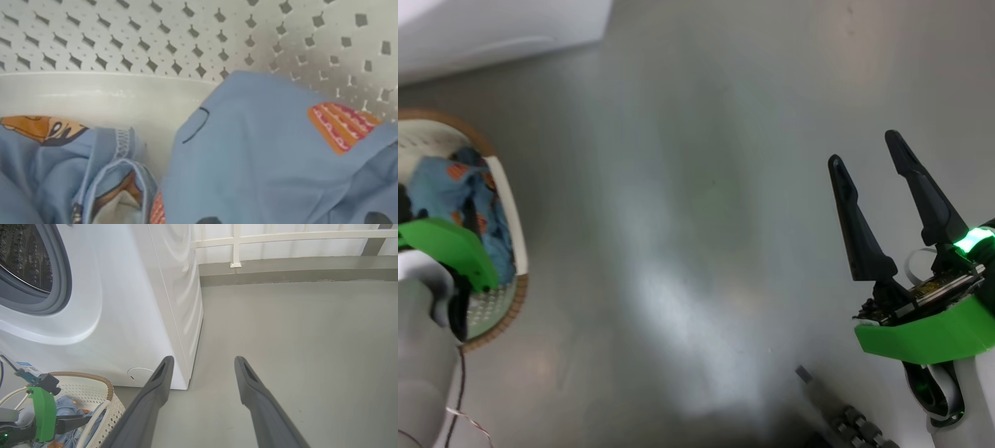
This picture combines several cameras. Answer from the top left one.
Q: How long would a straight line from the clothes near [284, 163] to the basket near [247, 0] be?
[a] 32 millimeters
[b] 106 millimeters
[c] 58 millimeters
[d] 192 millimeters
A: c
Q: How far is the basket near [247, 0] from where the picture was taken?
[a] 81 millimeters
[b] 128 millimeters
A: b
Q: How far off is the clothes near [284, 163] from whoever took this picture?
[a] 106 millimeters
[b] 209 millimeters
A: a
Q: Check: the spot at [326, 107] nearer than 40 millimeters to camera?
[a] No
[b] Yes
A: a
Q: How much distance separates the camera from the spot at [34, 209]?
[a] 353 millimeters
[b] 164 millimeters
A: b
